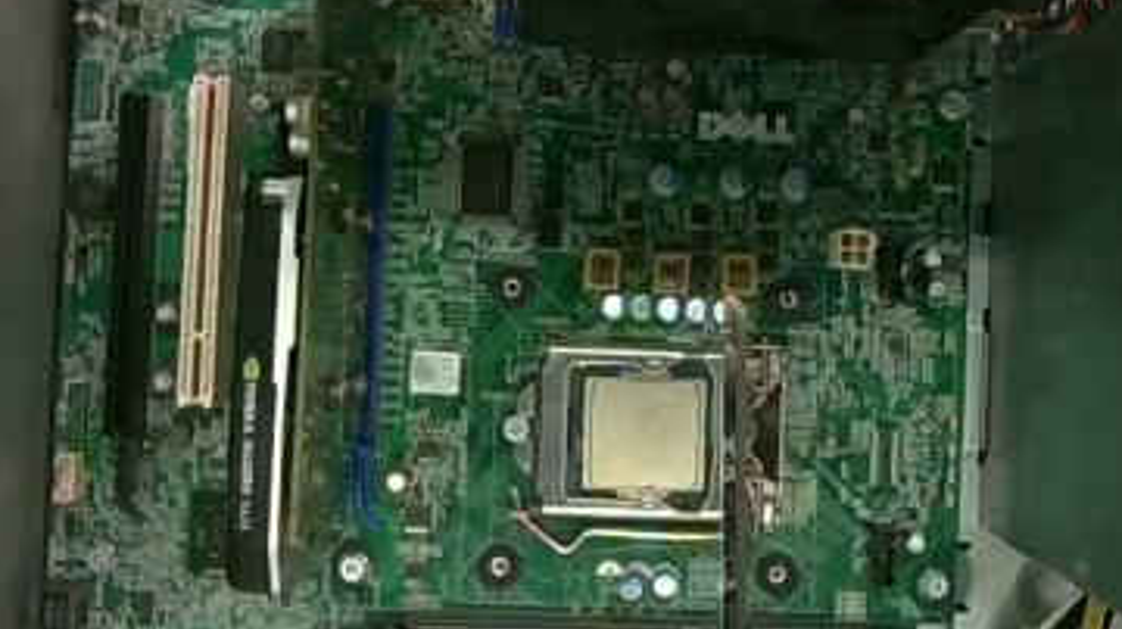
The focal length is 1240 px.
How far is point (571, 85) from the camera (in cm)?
33.7
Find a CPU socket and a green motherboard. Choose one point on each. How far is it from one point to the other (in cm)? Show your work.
CPU socket: at (628, 415), depth ≈ 33.1 cm
Green motherboard: at (406, 266), depth ≈ 33.4 cm
Gap in the image plane ≈ 7.2 cm
Depth gap = 33.4 - 33.1 = 0.3 cm
Straight-line distance = √(gap in the image plane² + depth gap²) = √(7.2² + 0.3²) = 7.2 cm
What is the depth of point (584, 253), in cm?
33.3
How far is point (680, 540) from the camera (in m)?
0.336
